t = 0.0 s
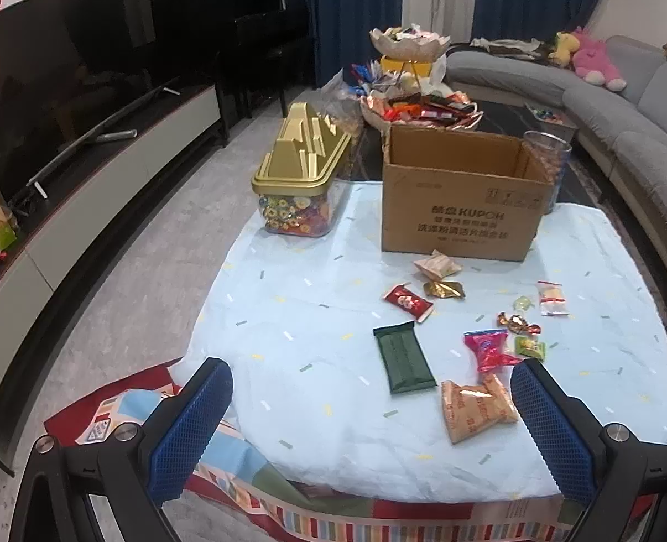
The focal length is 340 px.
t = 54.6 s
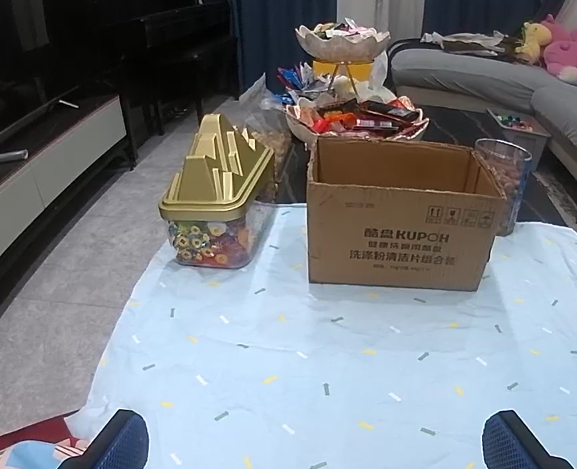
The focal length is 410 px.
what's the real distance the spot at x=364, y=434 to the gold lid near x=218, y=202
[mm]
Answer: 332
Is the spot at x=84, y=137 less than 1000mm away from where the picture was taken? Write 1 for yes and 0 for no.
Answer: 0
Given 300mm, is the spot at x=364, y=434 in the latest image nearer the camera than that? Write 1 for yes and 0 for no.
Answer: 0
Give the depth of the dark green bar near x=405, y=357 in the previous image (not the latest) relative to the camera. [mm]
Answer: 382
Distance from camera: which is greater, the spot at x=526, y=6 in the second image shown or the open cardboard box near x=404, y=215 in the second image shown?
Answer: spot at x=526, y=6 in the second image shown
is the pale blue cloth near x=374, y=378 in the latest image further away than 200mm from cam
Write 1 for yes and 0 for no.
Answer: 1
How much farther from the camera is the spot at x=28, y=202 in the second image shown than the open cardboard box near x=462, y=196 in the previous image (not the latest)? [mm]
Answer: 795
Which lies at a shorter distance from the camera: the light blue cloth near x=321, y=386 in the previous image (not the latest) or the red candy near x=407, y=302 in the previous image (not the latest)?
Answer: light blue cloth
